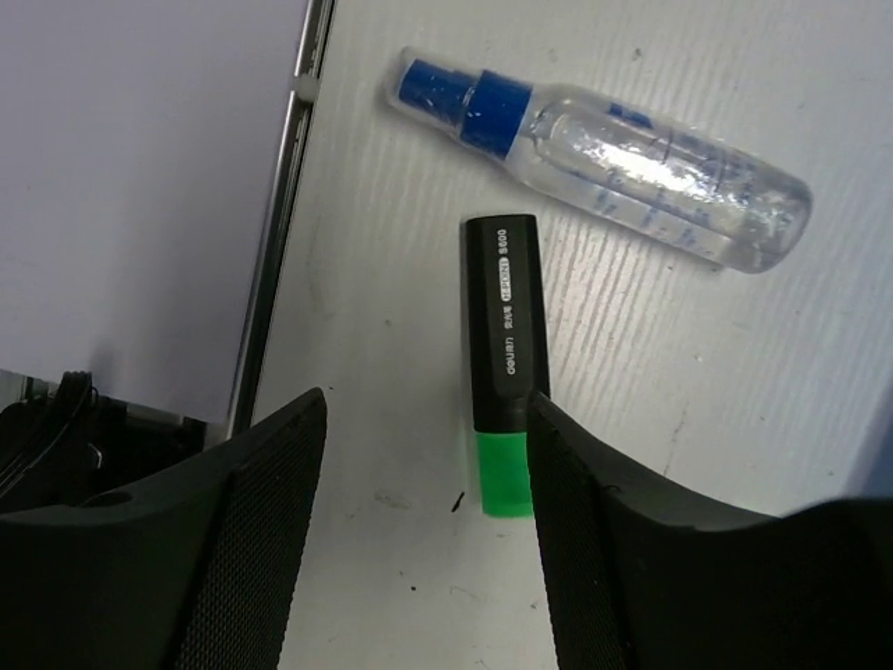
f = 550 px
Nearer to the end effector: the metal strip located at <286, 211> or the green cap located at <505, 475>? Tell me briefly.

My pick is the green cap.

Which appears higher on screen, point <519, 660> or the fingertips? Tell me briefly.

In the picture, the fingertips appear higher than point <519, 660>.

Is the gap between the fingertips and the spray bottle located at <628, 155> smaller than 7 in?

yes

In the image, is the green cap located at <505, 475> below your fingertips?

Yes.

